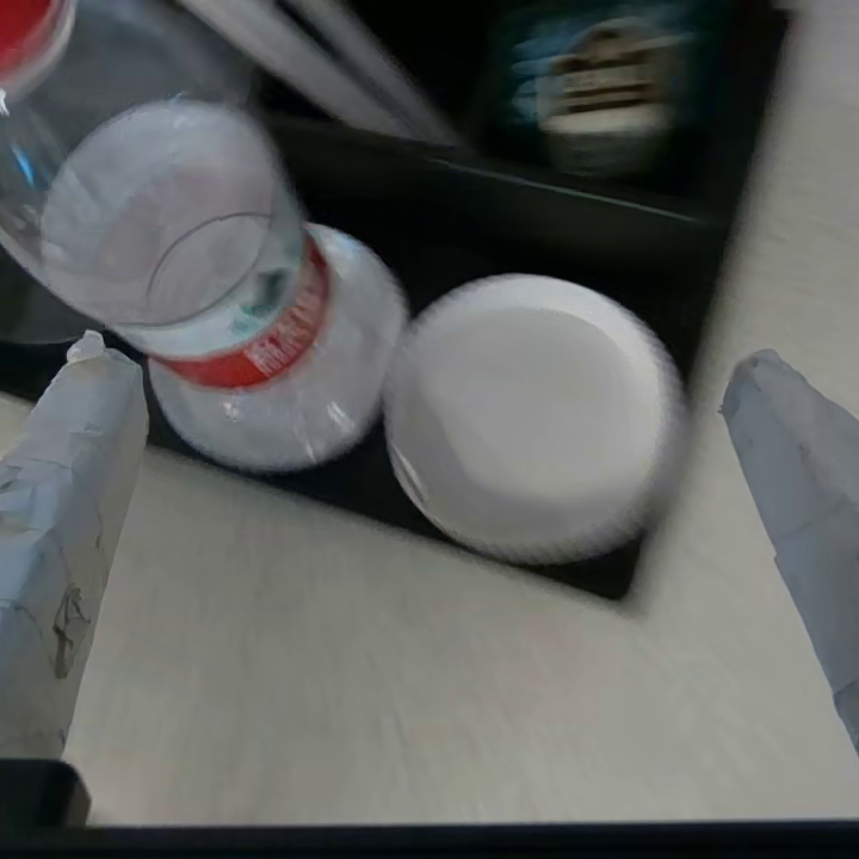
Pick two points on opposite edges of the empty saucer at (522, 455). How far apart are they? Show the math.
True span ~ 9.3 cm
Edges: (489, 555), (579, 286)
Span in the image = sqrt((579 - 489)**2 + (555 - 286)**2) = 284 px
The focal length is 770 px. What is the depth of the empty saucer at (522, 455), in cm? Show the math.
Distance = focal length * true span / span in the image = 770 * 9.3 / 284 = 25.2 cm
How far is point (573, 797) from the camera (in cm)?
23.4
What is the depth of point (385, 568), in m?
0.258
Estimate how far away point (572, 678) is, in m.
0.241
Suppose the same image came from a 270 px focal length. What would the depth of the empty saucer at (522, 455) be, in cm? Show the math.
Distance = focal length * true span / span in the image = 270 * 9.3 / 284 = 8.8 cm
